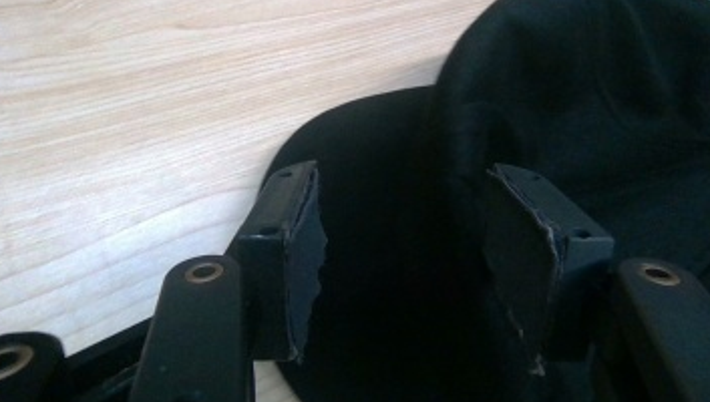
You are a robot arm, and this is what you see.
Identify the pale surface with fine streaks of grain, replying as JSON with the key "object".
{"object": "wooden tabletop"}

Along the viewing direction, how far away is the cap seen at (622,95)?
I'd estimate 8.6 inches.

Guess how far the spot at (322,352) is from the lens.
6.4 inches, roughly.

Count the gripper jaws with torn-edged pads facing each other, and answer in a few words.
two jaws

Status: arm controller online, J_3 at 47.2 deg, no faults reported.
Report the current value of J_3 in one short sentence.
J_3 is at 47.2 deg.

From where the camera stands, is the spot at (117,91) or the spot at (318,378) closer?
I'd say the spot at (318,378).

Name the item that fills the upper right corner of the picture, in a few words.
a black cap

Measure the spot at (141,57) to the cap seen at (622,95), straight line.
Straight line: 9.5 inches.

